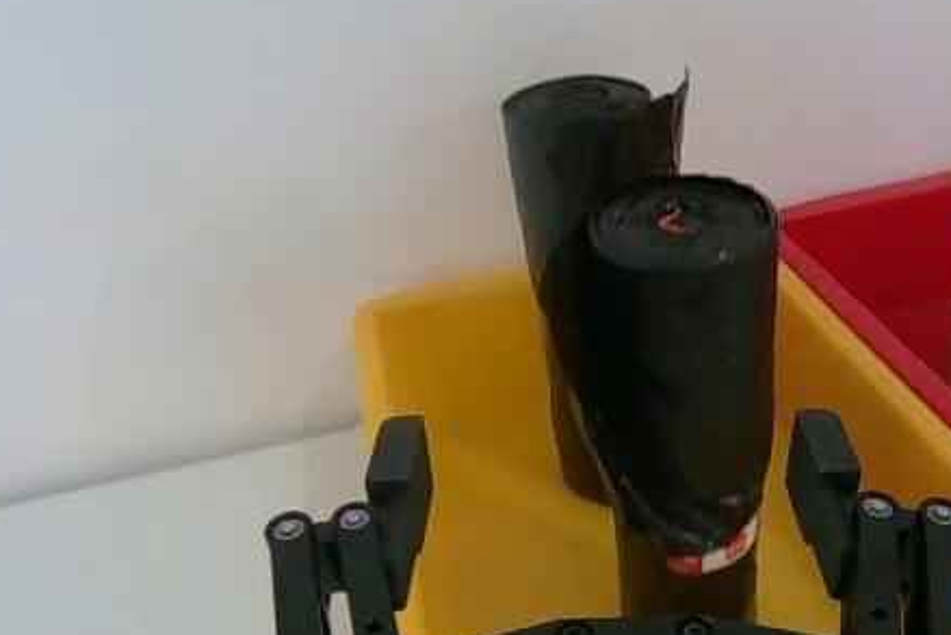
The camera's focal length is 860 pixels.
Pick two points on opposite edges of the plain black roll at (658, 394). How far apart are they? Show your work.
Real span ≈ 4.7 cm
Edges: (577, 392), (772, 398)
Span in pixels = sqrt((772 - 577)^2 + (398 - 392)^2) = 195 px
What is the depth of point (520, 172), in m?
0.274
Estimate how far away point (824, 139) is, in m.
0.405
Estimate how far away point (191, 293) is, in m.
0.362
